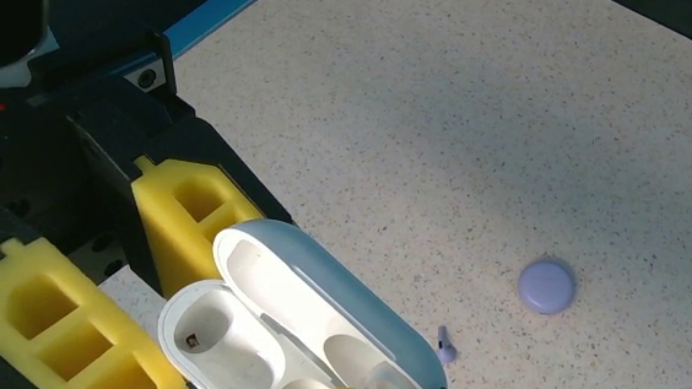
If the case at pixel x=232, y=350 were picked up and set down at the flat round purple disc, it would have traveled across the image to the right.
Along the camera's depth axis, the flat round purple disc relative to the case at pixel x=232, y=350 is farther.
